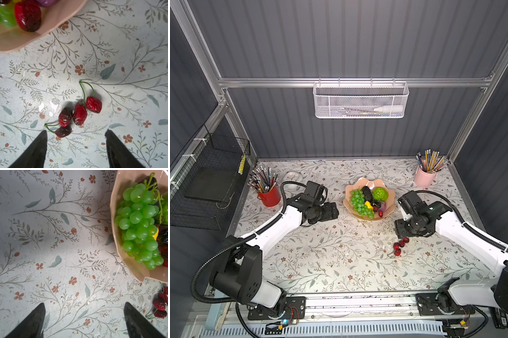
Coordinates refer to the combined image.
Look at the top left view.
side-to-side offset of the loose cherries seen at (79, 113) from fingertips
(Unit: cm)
right 0.6 centimeters

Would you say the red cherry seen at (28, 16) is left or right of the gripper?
left

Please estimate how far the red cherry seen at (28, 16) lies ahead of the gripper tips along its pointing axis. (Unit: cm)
5.9 centimeters

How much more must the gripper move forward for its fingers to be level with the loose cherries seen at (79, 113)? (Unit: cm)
6.0 centimeters

